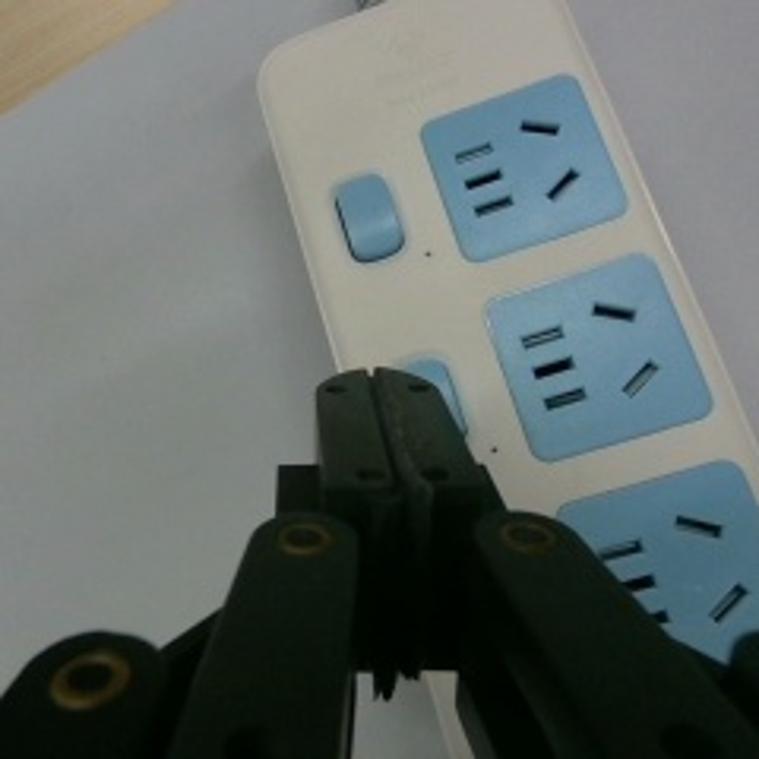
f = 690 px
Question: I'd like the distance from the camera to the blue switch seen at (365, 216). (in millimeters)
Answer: about 145 millimeters

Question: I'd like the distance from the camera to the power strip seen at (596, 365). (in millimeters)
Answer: about 131 millimeters

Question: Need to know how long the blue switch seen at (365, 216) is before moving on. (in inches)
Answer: about 0.7 inches

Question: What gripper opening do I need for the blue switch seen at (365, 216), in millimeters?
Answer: about 12 millimeters

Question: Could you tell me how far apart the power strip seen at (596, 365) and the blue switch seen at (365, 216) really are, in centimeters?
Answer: about 5.5 centimeters

